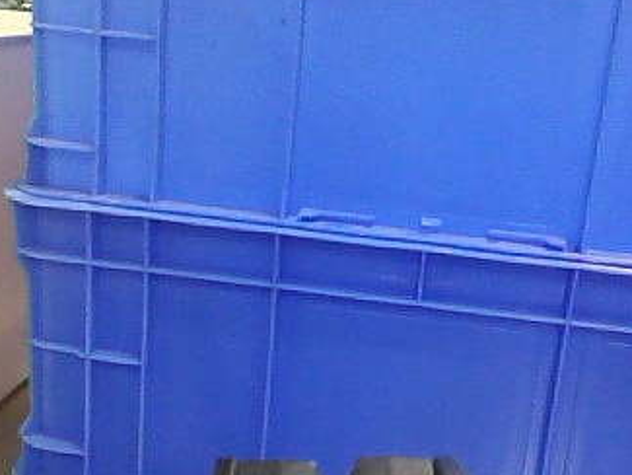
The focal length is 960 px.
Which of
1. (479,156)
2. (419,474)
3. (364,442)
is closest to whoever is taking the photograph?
(419,474)

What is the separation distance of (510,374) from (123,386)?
196 millimetres

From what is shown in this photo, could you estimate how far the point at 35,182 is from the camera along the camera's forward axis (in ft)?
1.59

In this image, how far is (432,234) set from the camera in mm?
454

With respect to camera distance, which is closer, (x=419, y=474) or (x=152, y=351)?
(x=419, y=474)

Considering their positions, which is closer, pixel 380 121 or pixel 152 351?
pixel 380 121

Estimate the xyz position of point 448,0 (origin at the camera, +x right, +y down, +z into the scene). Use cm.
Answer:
(5.8, -10.4, 43.0)

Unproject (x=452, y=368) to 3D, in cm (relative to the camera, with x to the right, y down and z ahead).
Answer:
(6.6, 6.4, 46.5)

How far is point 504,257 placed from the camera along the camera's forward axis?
0.44 metres

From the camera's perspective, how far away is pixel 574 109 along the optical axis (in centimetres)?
43.2

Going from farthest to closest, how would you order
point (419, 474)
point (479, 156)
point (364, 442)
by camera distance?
1. point (364, 442)
2. point (479, 156)
3. point (419, 474)

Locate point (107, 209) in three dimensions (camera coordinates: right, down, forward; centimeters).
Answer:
(-10.0, -1.3, 46.7)

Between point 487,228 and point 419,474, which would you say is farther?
point 487,228

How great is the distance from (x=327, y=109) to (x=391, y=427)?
16.0 cm

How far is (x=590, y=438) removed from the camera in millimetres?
462

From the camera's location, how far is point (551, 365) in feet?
1.50

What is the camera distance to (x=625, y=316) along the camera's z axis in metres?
0.44

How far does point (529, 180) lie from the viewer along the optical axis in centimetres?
44.2

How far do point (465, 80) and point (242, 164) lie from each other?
0.366 ft

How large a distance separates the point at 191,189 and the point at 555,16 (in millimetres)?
185

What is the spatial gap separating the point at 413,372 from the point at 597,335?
0.09 meters

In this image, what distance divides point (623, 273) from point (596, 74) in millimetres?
89

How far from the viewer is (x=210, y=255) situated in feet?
1.54
